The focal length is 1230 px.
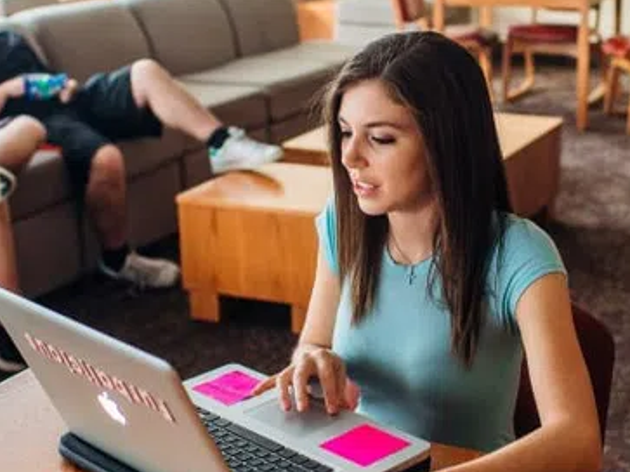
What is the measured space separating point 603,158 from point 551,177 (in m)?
1.06

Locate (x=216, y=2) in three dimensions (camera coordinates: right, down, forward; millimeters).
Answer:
(-450, -1064, 5614)

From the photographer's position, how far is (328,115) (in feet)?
4.97

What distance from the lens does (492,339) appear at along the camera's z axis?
1.47m

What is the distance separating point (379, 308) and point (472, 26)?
5395mm

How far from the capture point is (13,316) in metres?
1.24

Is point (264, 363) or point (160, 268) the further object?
point (160, 268)

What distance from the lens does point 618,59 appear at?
591 cm

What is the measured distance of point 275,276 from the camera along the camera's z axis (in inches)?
140

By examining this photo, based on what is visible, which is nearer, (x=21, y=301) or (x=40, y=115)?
(x=21, y=301)

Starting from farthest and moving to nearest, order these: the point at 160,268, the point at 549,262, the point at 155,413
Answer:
the point at 160,268, the point at 549,262, the point at 155,413

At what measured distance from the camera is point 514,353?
1488 millimetres

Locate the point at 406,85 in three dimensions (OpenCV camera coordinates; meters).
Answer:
(0.11, -0.17, 1.41)

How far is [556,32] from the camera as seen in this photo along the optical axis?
6360 millimetres

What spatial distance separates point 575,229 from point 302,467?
10.8ft

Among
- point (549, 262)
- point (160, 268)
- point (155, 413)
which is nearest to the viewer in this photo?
point (155, 413)

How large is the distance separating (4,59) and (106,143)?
1.53 ft

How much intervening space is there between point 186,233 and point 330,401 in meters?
2.32

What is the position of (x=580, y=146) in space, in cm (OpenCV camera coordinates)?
(123, -41, 563)

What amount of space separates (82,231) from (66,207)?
10 centimetres

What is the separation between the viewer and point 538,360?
1.35 m

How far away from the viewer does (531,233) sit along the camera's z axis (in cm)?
144

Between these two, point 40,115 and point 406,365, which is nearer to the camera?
point 406,365
